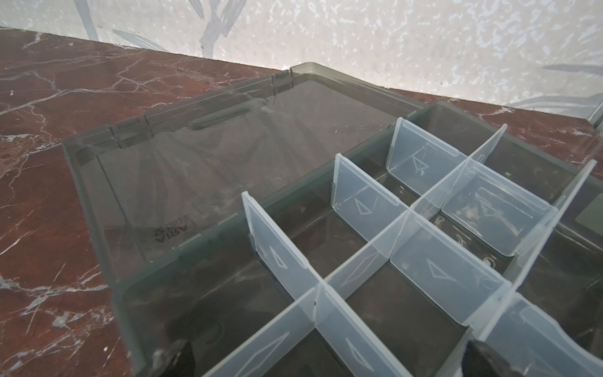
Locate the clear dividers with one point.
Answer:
[279, 254]

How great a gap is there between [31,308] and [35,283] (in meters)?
0.02

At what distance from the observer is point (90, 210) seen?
0.756 ft

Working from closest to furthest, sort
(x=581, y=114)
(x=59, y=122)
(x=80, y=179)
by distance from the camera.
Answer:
1. (x=80, y=179)
2. (x=59, y=122)
3. (x=581, y=114)

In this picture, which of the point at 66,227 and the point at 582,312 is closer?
the point at 582,312

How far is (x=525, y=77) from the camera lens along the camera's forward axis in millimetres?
378

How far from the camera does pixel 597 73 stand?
34.9 cm

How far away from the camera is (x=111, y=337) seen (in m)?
0.17

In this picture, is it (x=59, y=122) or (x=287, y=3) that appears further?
(x=287, y=3)

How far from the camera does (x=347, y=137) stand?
304 millimetres

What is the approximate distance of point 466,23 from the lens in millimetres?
362

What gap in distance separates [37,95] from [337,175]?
0.39 meters

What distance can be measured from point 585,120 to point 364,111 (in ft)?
1.01

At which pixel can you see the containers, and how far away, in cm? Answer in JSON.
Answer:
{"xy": [126, 301], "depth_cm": 14.1}

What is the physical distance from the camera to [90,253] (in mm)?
214

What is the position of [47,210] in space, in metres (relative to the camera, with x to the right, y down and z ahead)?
(-0.202, 0.017, 0.240)

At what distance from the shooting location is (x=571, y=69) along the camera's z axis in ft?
1.17

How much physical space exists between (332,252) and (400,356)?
7.6 cm

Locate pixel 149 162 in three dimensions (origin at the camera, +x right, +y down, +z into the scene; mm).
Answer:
(-140, -22, 273)
